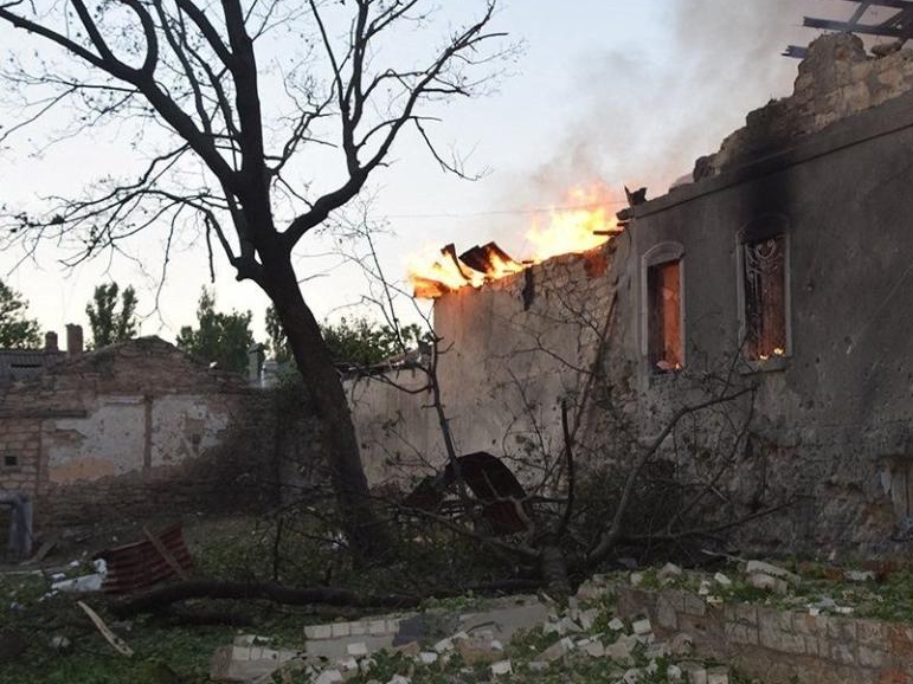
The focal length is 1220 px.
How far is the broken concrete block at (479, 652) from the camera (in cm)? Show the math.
Opposite edges: (460, 652), (503, 650)
Real size ≈ 25.4 cm
Size in the image = √((503 - 460)² + (652 - 650)²) = 43 px
Distance = focal length × real size / size in the image = 1220 × 25.4 / 43 = 720.7 cm
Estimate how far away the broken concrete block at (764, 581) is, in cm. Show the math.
Opposite edges: (746, 578), (788, 586)
Real size ≈ 24.8 cm
Size in the image = √((788 - 746)² + (586 - 578)²) = 43 px
Distance = focal length × real size / size in the image = 1220 × 24.8 / 43 = 703.6 cm
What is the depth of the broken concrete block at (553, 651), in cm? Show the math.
Opposite edges: (538, 660), (572, 638)
Real size ≈ 22.8 cm
Size in the image = √((572 - 538)² + (660 - 638)²) = 40 px
Distance = focal length × real size / size in the image = 1220 × 22.8 / 40 = 695.4 cm
